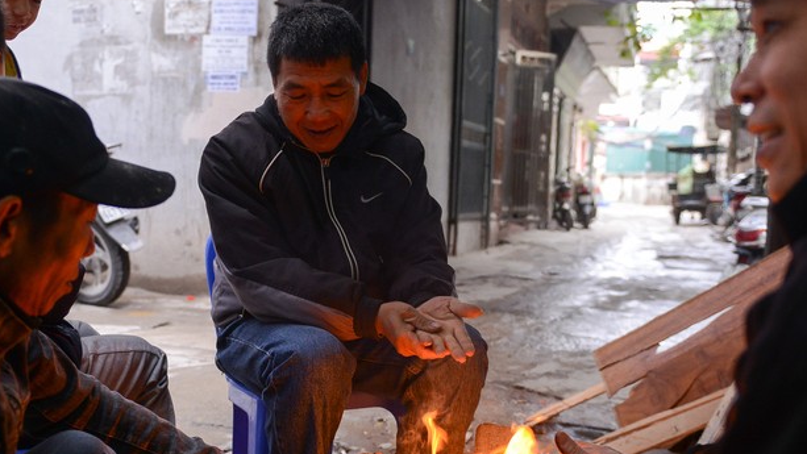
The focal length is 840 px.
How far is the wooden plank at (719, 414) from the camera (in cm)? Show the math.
Endpoints: (735, 384), (703, 444)
Physical span ≈ 25.0 cm
Span in the image = √((735 − 703)² + (444 − 384)²) = 68 px
Distance from the camera = focal length × physical span ÷ span in the image = 840 × 25.0 ÷ 68 = 308.8 cm
